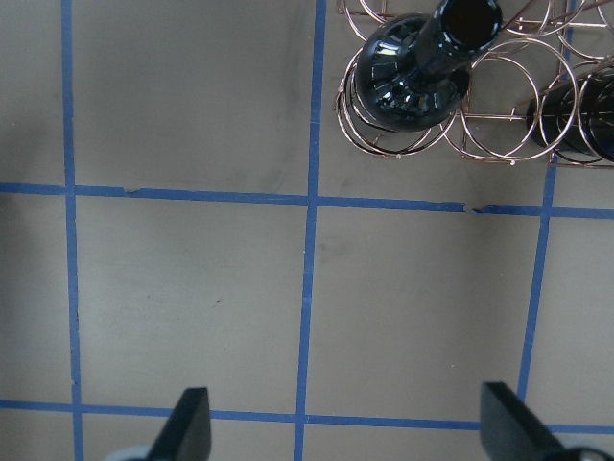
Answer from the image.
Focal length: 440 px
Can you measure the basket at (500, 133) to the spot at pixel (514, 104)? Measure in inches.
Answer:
1.2 in
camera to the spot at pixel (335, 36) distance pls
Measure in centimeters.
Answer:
I'd say 42.3 cm.
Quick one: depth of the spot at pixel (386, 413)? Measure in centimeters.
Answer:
It's about 48.5 cm away.
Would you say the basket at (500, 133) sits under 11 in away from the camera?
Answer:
no
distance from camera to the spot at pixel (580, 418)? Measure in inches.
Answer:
Somewhere near 19.1 in.
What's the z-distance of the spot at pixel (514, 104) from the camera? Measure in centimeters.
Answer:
Around 43.1 cm.
